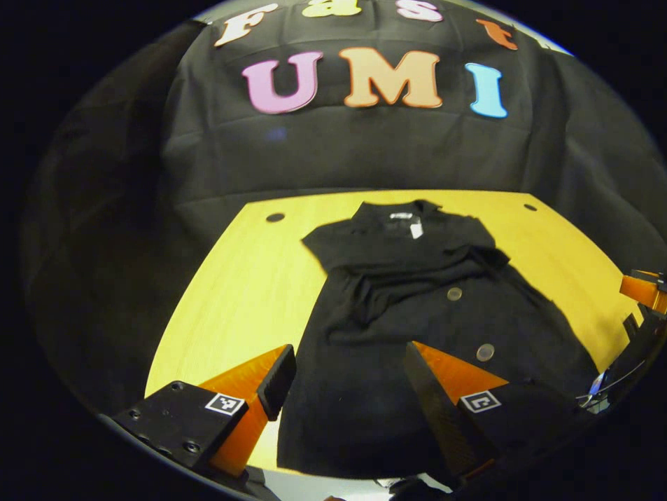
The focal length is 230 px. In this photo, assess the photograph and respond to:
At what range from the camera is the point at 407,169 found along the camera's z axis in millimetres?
715

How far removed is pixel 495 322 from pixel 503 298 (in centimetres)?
5.2

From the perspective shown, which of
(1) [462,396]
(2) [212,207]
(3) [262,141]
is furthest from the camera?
(2) [212,207]

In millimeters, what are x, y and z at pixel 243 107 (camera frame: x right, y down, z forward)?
(-336, -582, 592)

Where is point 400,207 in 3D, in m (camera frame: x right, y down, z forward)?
(0.158, -0.118, 0.499)

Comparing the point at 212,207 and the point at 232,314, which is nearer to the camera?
the point at 232,314

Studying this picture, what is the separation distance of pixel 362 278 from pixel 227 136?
0.775 metres

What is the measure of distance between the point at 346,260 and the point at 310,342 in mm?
146

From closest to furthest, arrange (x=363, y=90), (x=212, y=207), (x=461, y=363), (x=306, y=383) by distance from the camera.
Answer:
(x=461, y=363), (x=306, y=383), (x=363, y=90), (x=212, y=207)

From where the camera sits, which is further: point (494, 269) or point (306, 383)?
point (494, 269)

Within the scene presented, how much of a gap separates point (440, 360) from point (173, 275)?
996 millimetres

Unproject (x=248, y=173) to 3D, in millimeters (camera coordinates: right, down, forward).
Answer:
(-328, -329, 752)

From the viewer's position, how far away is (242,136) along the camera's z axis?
0.661 meters

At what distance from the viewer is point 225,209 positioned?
84.6 cm

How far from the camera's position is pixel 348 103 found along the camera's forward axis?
0.582 m

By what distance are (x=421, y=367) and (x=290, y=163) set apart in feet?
2.596

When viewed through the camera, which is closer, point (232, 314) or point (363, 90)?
point (232, 314)

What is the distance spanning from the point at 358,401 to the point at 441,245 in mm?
284

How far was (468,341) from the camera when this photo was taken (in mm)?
200

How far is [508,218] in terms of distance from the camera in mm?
454

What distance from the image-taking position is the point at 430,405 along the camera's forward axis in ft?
0.236

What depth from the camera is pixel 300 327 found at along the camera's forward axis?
0.882 ft

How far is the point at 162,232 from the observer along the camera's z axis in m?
0.711
